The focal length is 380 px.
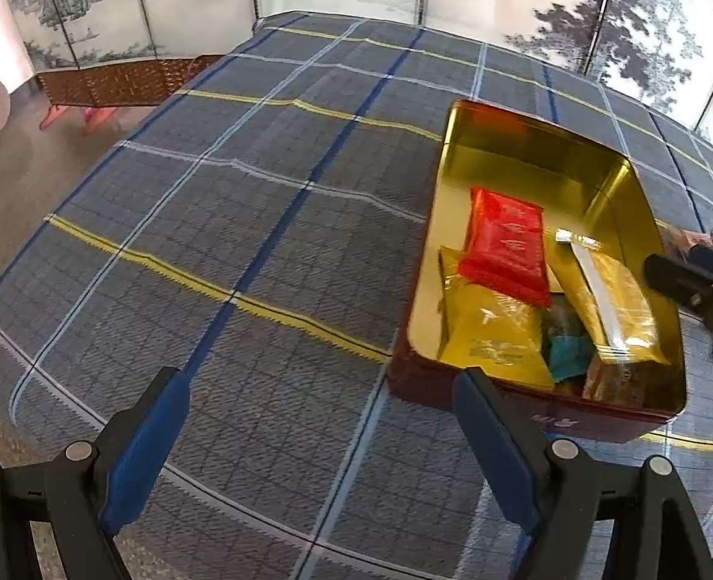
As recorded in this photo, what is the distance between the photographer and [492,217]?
0.24m

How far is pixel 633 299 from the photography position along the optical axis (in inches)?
7.09

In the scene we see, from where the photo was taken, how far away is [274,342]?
0.21 m

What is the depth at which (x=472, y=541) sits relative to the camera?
0.502ft

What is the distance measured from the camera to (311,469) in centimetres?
17.2

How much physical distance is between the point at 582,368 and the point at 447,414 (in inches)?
3.47

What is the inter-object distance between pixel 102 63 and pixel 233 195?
5.161 feet

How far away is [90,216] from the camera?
0.25 metres

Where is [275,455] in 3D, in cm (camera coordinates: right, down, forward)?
(-3.9, 8.3, 17.4)

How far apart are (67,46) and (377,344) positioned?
1878mm

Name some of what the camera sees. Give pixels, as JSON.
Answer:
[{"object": "tin", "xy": [422, 281]}]

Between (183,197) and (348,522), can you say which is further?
(183,197)

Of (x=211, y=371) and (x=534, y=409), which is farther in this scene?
(x=211, y=371)

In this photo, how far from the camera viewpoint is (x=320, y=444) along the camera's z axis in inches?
7.05

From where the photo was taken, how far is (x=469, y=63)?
0.43 m

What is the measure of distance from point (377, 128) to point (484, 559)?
13.16 inches

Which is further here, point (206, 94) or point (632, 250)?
point (206, 94)

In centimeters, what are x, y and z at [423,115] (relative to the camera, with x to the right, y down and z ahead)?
(6.9, -17.0, 34.4)
